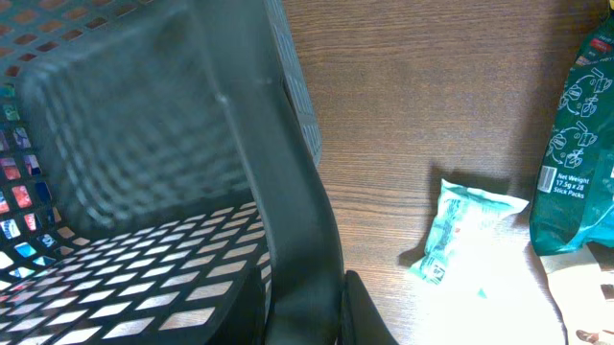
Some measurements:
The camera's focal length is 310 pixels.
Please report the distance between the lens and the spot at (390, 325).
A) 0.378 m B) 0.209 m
A
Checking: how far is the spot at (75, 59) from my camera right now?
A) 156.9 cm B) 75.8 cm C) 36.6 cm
C
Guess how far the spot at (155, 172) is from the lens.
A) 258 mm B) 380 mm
B
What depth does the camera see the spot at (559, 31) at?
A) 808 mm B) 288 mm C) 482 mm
B
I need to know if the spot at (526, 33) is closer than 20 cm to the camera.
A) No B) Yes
A
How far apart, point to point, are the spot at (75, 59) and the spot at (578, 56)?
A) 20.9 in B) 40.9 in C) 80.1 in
A
